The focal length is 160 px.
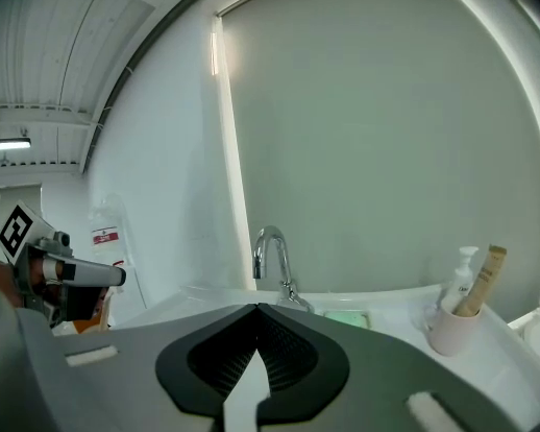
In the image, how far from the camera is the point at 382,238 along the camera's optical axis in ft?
1.48

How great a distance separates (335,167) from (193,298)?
0.72 meters

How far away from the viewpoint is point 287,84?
0.54 meters

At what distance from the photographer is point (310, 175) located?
53.6 centimetres

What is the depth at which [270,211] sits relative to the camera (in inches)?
23.80

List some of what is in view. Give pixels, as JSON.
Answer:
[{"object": "white cup", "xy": [451, 335]}, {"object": "tan toothbrush", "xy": [481, 277]}]

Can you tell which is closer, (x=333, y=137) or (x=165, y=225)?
(x=333, y=137)

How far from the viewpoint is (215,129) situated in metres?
0.58

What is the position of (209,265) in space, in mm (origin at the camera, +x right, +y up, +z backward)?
(-229, -185, -546)

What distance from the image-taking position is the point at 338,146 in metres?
0.49

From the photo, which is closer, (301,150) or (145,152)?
(301,150)

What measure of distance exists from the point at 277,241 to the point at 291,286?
0.12 m

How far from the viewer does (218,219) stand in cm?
53.6

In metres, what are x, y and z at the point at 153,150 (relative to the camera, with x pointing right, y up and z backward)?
(-0.598, 0.351, -0.676)

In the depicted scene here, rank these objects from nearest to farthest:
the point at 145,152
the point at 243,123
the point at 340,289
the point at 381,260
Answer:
1. the point at 381,260
2. the point at 340,289
3. the point at 243,123
4. the point at 145,152

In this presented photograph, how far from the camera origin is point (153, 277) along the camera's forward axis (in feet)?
2.53

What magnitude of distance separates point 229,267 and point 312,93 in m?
0.72

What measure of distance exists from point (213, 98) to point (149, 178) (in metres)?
0.52
